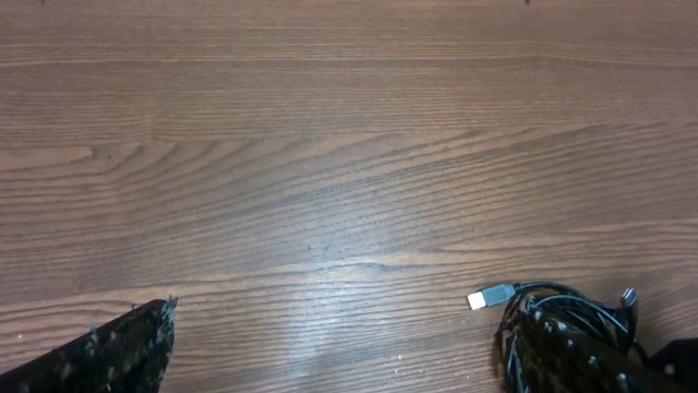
Prompt: Does dragging the plug leftward take it away from the middle of the image?
[a] yes
[b] no
Response: b

Prompt: Which half of the photo would you search to find the coil, left or right?
[a] left
[b] right
Response: b

Prompt: Turning the image 90 degrees clockwise, in which half would the plug land, top or bottom?
[a] top
[b] bottom
Response: b

Prompt: Sorting detections by x descending, would the coil come after or before an object sitting exactly at the image centre?
[a] before
[b] after
Response: a

